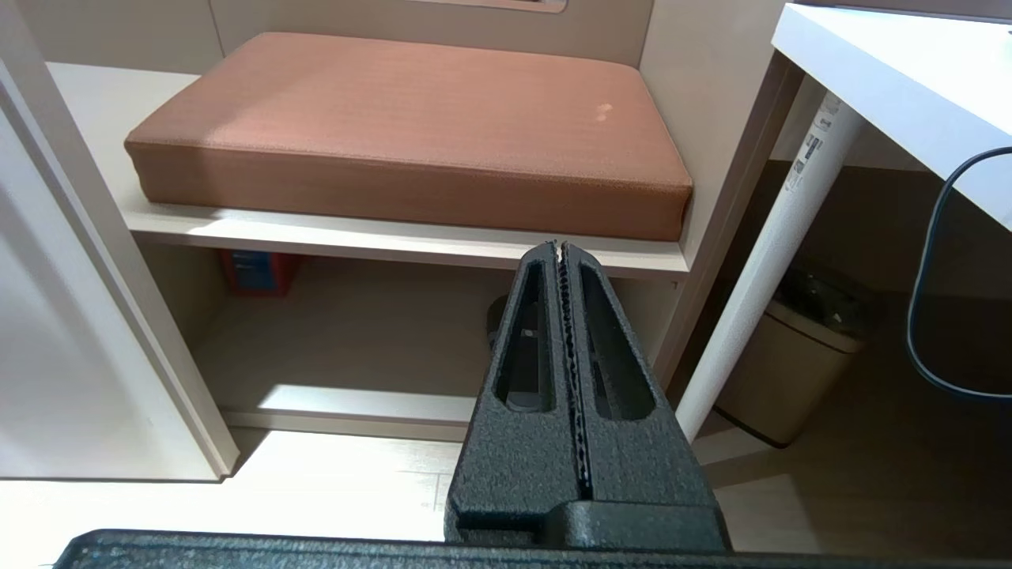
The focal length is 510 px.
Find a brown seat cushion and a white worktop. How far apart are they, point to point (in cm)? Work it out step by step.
Brown seat cushion: pixel (410, 118), depth ≈ 66.7 cm
White worktop: pixel (893, 88), depth ≈ 29.7 cm
Offset across the image ≈ 37.1 cm
Depth offset = 66.7 − 29.7 = 37.0 cm
Total distance = √(offset across the image² + depth offset²) = √(37.1² + 37.0²) = 52.4 cm
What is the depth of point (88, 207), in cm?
49.2
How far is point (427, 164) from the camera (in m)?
0.597
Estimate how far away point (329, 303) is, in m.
1.010
